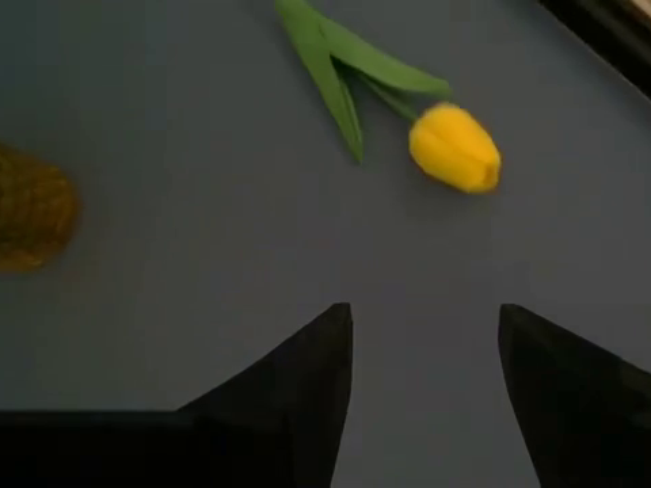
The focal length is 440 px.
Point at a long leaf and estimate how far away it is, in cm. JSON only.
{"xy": [304, 31], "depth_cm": 22.8}
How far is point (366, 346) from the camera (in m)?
0.224
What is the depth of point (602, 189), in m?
0.225
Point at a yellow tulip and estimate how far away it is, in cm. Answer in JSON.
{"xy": [455, 153], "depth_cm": 19.8}
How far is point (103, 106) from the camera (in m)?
0.243
